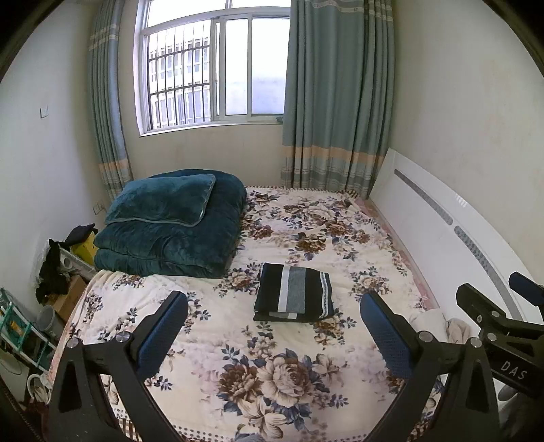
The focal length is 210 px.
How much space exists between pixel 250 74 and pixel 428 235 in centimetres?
160.5

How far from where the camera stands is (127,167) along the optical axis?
59.64 inches

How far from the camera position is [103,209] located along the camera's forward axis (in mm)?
1601

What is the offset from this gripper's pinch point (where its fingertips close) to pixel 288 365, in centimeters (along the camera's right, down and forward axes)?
(5.3, 39.4, 42.9)

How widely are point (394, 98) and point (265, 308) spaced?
1.632m

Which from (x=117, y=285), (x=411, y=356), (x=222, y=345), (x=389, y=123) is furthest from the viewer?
(x=389, y=123)

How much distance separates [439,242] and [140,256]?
1436mm

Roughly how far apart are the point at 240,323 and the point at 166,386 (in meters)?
0.358

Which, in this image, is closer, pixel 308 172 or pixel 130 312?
pixel 130 312

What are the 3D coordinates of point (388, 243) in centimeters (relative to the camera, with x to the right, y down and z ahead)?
(63.3, 7.3, 100.1)

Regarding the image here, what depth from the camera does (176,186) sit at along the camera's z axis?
99.8cm

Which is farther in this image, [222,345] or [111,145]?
[111,145]

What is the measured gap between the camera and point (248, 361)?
22.32 inches

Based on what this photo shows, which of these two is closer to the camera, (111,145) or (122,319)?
(122,319)

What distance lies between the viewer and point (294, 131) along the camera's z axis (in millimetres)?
1348

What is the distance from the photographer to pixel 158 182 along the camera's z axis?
3.376ft

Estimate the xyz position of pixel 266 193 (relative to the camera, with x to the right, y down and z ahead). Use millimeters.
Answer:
(-33, -251, 1381)

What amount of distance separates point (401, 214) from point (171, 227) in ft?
4.230

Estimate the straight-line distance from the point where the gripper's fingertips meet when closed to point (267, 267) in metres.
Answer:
0.661

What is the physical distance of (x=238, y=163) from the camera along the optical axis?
61.91 inches

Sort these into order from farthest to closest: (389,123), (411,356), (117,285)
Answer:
(389,123) → (117,285) → (411,356)

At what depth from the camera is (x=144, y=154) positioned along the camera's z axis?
60.01 inches

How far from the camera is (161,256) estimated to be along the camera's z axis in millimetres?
831

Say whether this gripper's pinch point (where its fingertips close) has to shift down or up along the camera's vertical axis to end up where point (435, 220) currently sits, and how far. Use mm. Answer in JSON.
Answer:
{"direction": "up", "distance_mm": 88}

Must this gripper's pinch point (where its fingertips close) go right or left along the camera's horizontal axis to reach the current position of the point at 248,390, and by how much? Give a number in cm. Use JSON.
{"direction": "left", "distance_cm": 7.0}

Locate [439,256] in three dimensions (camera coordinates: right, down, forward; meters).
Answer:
(0.812, 0.124, 0.756)

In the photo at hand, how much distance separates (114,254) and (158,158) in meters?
1.066
